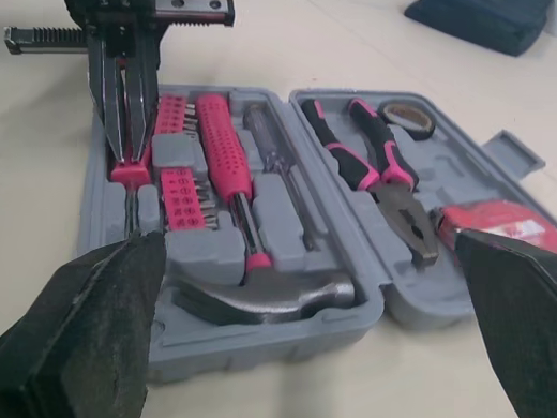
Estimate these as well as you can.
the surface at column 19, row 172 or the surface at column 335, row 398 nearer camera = surface at column 335, row 398
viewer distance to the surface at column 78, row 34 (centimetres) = 24.9
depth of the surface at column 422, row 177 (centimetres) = 26.3
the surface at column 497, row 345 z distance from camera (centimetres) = 8.3
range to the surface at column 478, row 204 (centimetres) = 23.2
